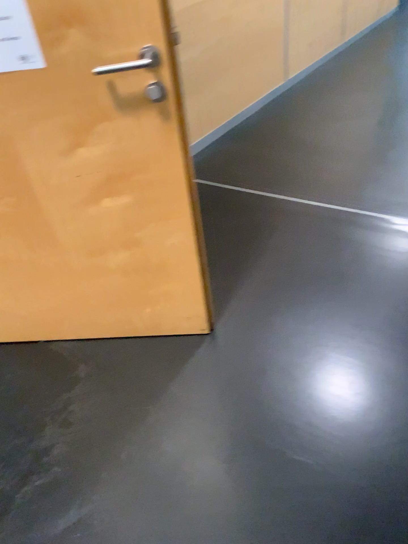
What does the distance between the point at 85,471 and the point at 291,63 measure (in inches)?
155

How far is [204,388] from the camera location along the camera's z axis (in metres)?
1.59

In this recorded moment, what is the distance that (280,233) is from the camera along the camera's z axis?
88.0 inches

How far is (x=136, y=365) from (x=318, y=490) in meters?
0.77

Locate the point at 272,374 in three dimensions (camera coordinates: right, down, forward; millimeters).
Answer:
(245, 384, 1604)

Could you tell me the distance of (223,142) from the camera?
3174 millimetres

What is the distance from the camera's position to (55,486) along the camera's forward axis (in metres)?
1.38

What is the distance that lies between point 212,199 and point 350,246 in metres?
0.83

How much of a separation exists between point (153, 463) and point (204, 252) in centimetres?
103

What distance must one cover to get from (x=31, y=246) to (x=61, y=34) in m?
0.71

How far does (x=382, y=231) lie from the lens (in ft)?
7.13

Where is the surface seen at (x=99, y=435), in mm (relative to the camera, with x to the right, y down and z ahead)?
(-342, 561, 1493)

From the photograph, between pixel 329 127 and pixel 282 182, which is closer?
pixel 282 182

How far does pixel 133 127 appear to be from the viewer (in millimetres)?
1248

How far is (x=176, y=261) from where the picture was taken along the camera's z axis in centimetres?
155

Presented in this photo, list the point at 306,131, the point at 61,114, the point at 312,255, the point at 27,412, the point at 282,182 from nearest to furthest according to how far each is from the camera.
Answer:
the point at 61,114 → the point at 27,412 → the point at 312,255 → the point at 282,182 → the point at 306,131

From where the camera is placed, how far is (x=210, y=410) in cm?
152

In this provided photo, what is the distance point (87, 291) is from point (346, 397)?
98 cm

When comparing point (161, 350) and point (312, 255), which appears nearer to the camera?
point (161, 350)

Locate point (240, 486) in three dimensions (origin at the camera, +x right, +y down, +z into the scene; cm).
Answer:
(11, 64, 132)

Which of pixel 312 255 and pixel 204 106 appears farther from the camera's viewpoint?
pixel 204 106

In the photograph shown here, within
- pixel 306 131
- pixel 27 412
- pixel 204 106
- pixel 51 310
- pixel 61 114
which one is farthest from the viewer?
pixel 306 131

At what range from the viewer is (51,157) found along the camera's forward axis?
131cm
